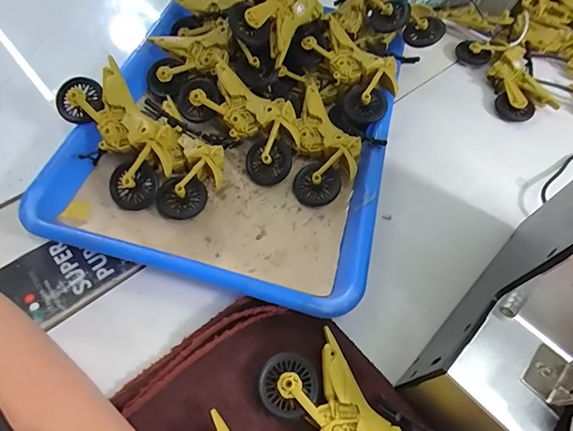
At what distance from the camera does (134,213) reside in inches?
11.56

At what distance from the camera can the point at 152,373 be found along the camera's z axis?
9.45 inches

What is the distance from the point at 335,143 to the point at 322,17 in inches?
5.74

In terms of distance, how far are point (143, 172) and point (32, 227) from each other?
82 millimetres

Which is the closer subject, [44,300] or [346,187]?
[44,300]

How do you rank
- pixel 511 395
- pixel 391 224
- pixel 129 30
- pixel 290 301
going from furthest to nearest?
pixel 129 30 → pixel 391 224 → pixel 290 301 → pixel 511 395

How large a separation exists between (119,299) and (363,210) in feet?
0.618

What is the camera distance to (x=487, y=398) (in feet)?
0.584

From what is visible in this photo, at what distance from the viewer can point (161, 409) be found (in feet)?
0.756

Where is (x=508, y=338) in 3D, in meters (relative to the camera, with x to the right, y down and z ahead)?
(0.112, 0.062, 0.192)

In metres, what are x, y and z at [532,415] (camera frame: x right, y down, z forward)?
(0.114, 0.092, 0.175)

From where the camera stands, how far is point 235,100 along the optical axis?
0.320m

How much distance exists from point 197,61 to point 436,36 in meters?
0.226

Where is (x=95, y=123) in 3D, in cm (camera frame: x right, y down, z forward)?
(-14.8, -7.1, 29.4)

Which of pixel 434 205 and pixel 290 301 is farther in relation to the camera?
pixel 434 205

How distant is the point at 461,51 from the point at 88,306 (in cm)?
45.2

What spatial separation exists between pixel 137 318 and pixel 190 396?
65 millimetres

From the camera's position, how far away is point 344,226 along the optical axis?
0.306 meters

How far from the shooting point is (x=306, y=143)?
323 mm

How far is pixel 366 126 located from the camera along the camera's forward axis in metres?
0.336

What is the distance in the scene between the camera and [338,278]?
0.278 meters

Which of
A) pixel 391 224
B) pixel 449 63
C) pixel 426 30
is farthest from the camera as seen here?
pixel 449 63

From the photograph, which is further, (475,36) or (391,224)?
(475,36)
